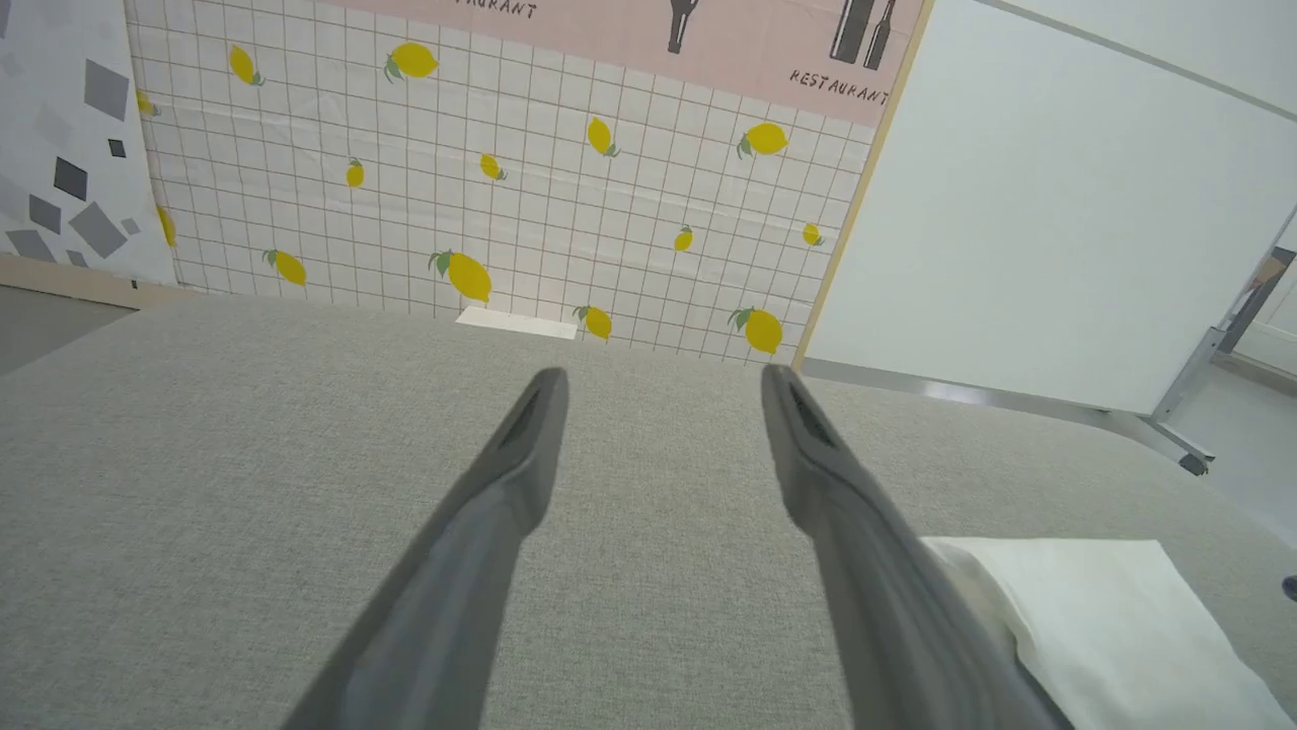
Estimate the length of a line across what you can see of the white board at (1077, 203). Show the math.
Physical size ≈ 78.4 cm
Edges: (1008, 390), (1132, 59)
Size in pixels = sqrt((1132 - 1008)^2 + (390 - 59)^2) = 353 px
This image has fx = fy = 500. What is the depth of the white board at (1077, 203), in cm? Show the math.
Depth = focal length * physical size / size in pixels = 500 * 78.4 / 353 = 111.0 cm
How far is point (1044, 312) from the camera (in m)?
1.208
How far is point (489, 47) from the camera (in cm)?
79.3
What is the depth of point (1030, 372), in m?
1.289
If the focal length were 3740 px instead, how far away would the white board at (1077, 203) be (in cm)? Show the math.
Depth = focal length * physical size / size in pixels = 3740 * 78.4 / 353 = 830.6 cm
